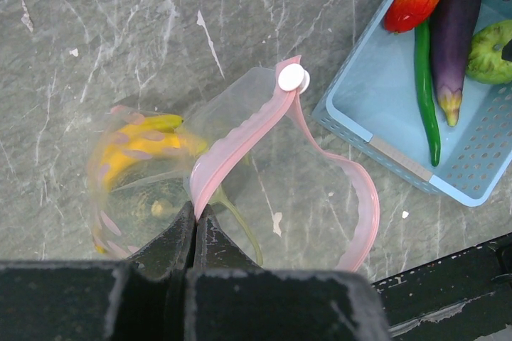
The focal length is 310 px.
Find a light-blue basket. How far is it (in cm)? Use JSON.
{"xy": [367, 108], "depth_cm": 41.6}
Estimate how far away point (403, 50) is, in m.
0.419
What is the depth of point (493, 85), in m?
0.414
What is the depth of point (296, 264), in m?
0.414
